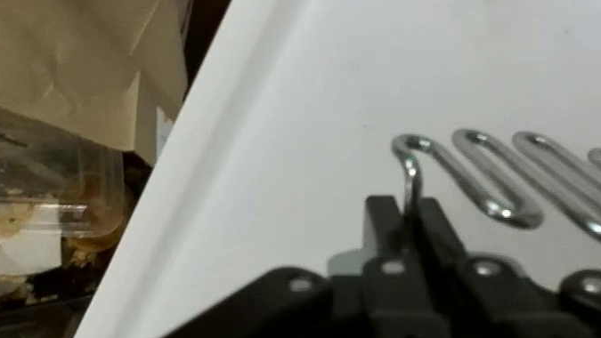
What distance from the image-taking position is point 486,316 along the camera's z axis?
113mm

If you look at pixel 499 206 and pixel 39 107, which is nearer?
pixel 499 206

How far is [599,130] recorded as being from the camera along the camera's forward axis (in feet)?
0.641

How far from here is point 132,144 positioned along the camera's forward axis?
376 millimetres

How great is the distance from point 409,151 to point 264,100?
0.049 meters

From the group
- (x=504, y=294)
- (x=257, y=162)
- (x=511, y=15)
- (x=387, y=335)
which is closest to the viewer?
(x=387, y=335)

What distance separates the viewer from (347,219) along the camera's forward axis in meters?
0.214

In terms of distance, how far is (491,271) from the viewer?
12.8 centimetres

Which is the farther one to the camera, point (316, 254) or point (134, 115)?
point (134, 115)

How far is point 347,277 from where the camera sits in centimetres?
13.5

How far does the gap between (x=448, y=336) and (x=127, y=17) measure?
41.3 centimetres

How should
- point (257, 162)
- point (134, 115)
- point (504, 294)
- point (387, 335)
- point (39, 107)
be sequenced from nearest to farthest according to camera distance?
point (387, 335), point (504, 294), point (257, 162), point (39, 107), point (134, 115)

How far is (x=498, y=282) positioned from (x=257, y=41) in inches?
4.38

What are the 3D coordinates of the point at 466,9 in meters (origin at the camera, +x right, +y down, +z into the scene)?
(0.048, -0.046, 0.191)

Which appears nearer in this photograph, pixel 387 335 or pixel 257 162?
pixel 387 335

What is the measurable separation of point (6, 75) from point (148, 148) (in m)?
0.087

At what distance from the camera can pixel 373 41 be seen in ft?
0.647

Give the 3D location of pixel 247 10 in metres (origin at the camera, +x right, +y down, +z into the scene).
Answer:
(-0.016, -0.049, 0.200)

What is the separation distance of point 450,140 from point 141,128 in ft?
0.803

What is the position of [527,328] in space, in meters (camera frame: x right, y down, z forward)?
(0.035, 0.025, 0.102)

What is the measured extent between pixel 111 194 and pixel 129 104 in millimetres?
99

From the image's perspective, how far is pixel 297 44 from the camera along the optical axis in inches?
7.91

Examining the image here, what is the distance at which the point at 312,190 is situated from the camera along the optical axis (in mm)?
213
